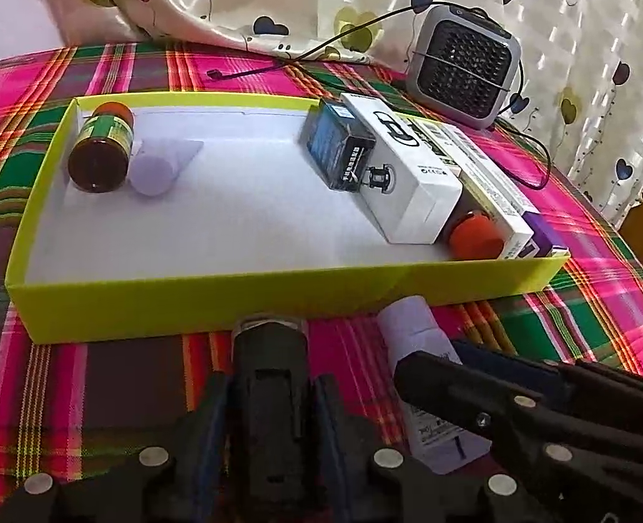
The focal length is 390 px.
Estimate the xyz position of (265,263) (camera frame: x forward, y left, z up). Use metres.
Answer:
(0.168, 0.025, -0.001)

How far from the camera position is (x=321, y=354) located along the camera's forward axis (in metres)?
0.14

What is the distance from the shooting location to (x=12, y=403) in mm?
93

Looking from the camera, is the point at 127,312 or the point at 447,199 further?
the point at 447,199

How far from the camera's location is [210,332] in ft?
0.45

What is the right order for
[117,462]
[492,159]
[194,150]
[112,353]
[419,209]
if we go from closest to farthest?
[117,462], [112,353], [419,209], [194,150], [492,159]

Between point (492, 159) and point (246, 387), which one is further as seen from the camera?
point (492, 159)

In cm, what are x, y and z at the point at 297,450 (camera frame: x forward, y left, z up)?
(9.8, 0.6, -5.2)

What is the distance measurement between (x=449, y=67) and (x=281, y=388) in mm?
408

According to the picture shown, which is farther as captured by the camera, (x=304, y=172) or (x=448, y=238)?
(x=304, y=172)

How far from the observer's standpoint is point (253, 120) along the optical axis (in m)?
0.23

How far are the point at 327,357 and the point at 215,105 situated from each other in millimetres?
167

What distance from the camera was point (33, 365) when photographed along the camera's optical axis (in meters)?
0.10

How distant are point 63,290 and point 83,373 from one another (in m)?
0.03

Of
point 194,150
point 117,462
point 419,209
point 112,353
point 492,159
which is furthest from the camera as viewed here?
point 492,159

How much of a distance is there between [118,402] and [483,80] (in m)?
0.45

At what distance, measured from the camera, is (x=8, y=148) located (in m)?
0.18

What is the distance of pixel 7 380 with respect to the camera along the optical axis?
97 millimetres

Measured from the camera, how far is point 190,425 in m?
0.09

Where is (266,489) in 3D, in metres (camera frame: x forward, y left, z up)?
(0.089, 0.013, -0.061)

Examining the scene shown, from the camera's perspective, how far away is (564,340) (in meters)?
0.20

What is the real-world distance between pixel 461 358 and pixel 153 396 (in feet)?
0.38

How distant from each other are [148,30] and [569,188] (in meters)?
0.54
